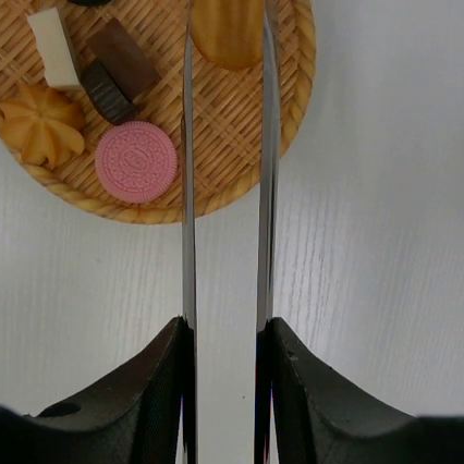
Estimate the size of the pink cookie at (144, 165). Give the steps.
True span ~ 4.3 cm
Endpoints: (99, 143), (172, 180)
Span in the image = sqrt((172 - 99)**2 + (180 - 143)**2) = 82 px
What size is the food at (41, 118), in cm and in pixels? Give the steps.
True span ~ 3.9 cm
Endpoints: (41, 86), (41, 163)
Span in the image = 163 - 86 = 77 px
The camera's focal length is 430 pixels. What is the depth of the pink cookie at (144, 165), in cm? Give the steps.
Depth = focal length * true span / span in the image = 430 * 4.3 / 82 = 22.5 cm
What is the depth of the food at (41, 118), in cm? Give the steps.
Depth = focal length * true span / span in the image = 430 * 3.9 / 77 = 21.8 cm
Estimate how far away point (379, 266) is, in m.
0.275
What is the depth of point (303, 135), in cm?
25.4
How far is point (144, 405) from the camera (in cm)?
7.3
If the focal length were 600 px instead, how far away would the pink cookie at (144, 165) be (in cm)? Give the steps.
Depth = focal length * true span / span in the image = 600 * 4.3 / 82 = 31.5 cm
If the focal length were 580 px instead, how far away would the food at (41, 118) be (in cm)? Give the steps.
Depth = focal length * true span / span in the image = 580 * 3.9 / 77 = 29.4 cm
